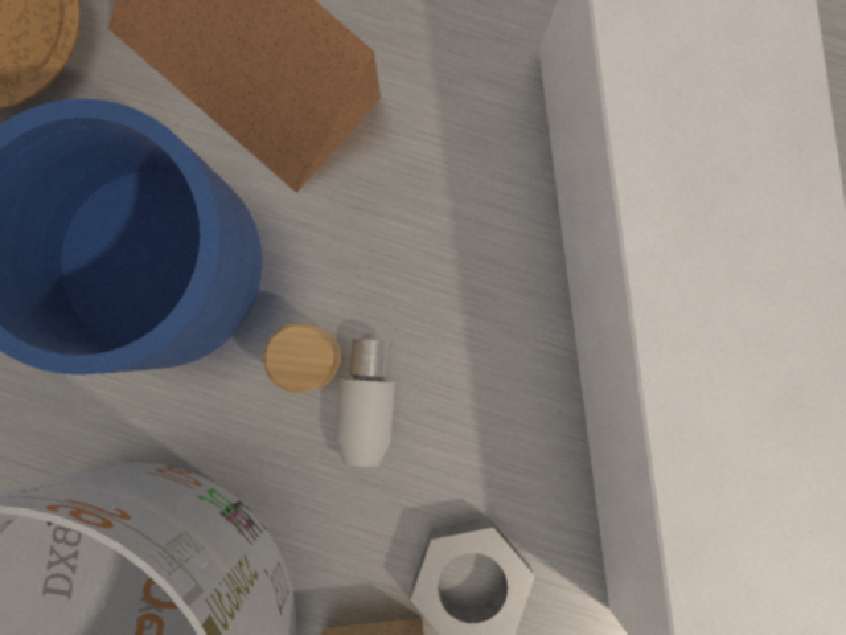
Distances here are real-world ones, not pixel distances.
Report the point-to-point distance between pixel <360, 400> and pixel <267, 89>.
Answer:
96 mm
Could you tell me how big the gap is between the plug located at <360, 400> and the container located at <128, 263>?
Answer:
33 mm
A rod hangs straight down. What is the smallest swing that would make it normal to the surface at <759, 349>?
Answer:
0°
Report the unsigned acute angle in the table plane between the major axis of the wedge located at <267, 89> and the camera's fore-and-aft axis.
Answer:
51°
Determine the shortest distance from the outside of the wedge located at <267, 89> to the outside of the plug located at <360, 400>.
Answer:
50 mm
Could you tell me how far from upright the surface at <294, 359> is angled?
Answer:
90°
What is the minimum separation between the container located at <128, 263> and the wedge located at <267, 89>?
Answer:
12 mm
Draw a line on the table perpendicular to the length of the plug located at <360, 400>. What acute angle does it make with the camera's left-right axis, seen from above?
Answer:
2°
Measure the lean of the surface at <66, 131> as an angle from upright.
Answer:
0°
